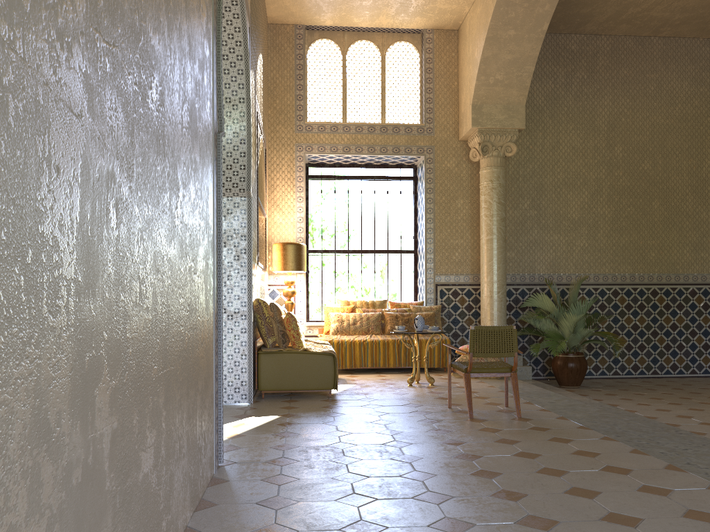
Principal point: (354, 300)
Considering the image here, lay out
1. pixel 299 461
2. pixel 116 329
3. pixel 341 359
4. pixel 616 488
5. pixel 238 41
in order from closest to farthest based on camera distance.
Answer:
pixel 116 329, pixel 616 488, pixel 299 461, pixel 238 41, pixel 341 359

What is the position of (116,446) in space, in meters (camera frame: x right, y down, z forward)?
(-1.01, 0.62, 2.60)

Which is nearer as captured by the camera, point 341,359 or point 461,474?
point 461,474

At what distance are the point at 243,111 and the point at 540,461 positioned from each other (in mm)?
6435

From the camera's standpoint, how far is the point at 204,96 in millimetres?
5016

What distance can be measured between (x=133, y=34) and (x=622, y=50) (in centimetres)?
1501

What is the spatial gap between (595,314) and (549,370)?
188 cm

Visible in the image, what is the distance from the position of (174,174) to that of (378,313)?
10.1m

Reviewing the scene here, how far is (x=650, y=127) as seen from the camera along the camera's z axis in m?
15.0

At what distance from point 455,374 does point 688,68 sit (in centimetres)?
990

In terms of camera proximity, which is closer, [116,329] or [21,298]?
[21,298]

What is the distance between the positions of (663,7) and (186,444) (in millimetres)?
14339

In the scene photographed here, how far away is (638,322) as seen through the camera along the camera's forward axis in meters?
14.9

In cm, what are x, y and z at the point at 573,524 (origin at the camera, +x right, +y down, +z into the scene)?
(149, 153, 418)

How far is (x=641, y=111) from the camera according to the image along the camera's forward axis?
49.1ft

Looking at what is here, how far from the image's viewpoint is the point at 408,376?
41.0ft

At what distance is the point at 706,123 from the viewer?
15106 mm

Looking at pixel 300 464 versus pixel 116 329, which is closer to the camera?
pixel 116 329

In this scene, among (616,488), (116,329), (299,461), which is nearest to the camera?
(116,329)

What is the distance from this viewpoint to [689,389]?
13.0 m

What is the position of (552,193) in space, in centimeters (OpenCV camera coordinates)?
(476, -257, 1475)

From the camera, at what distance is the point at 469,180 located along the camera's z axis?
575 inches

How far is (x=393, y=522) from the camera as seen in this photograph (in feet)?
13.9
